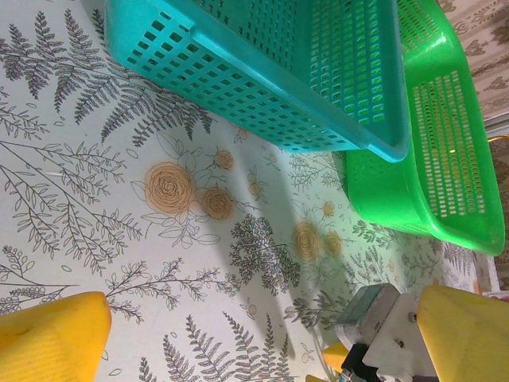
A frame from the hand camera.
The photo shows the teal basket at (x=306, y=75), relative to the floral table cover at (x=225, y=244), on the right.
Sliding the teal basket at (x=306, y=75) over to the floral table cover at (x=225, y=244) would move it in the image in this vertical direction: down.
